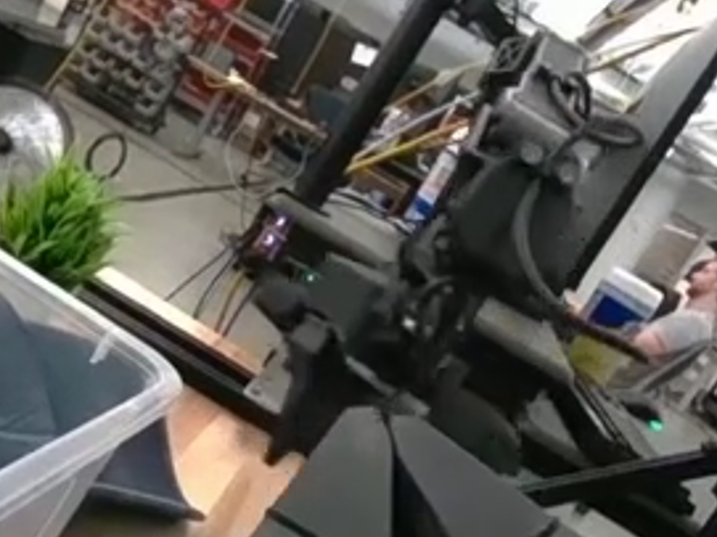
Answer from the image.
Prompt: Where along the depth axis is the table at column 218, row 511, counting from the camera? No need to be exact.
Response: 54 cm

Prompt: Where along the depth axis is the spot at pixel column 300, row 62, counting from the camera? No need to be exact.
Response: 461 cm

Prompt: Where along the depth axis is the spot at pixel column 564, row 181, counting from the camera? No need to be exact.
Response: 47 cm

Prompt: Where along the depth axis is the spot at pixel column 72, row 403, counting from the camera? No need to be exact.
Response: 42 cm

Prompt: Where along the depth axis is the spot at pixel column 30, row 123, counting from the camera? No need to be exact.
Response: 307 cm

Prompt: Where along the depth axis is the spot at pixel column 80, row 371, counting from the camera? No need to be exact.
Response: 42 cm

